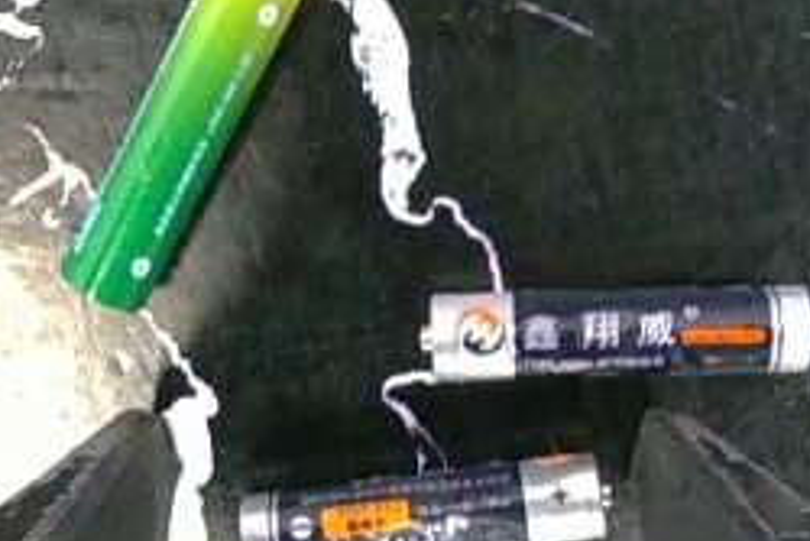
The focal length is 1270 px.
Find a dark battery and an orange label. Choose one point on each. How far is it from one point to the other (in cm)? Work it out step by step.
Dark battery: pixel (500, 506), depth: about 14.7 cm
Orange label: pixel (351, 523), depth: about 14.9 cm
Gap across the image: about 1.7 cm
Depth gap = 14.9 - 14.7 = 0.2 cm
Distance = sqrt(gap across the image^2 + depth gap^2) = sqrt(1.7^2 + 0.2^2) = 1.7 cm
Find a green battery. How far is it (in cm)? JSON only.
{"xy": [228, 37], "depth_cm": 13.3}
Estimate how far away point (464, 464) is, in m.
0.153
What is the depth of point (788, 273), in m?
0.147
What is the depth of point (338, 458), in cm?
15.3
